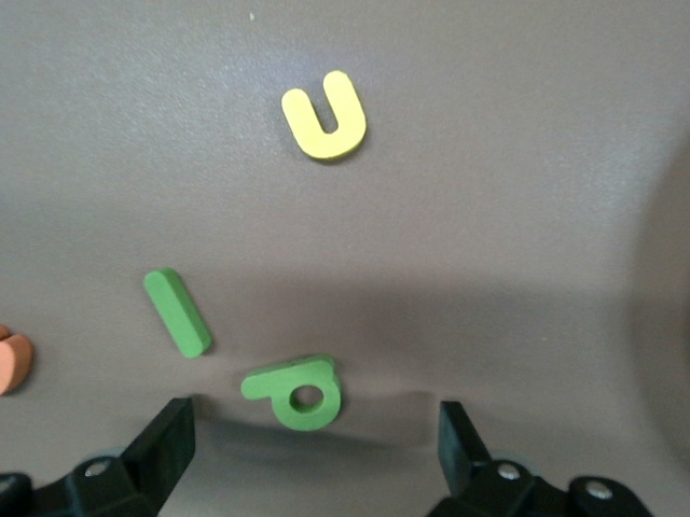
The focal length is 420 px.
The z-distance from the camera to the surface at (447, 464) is 13.4 cm.
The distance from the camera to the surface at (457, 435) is 12.3 cm.
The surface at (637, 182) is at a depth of 14.3 cm.
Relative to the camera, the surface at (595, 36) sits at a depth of 13.8 cm.
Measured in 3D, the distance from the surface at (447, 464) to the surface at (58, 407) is 13.9 cm.
